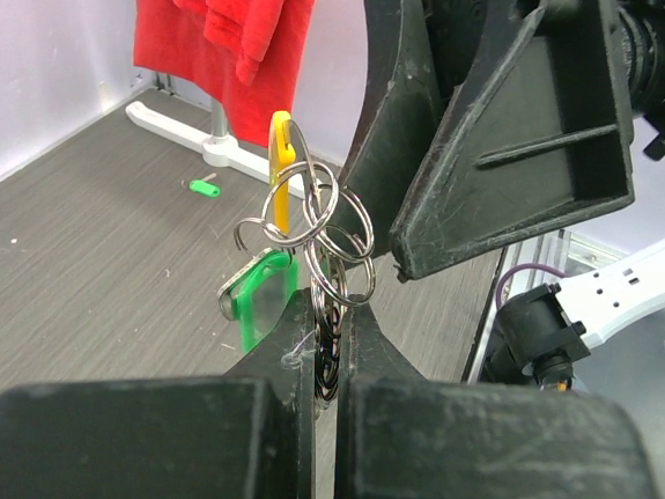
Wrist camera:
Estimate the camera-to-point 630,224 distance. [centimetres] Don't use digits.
Sixty-nine centimetres
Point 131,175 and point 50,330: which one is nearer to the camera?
Point 50,330
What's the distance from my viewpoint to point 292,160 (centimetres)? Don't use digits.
Fifteen centimetres
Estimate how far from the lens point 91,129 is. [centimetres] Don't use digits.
Seventy-six centimetres
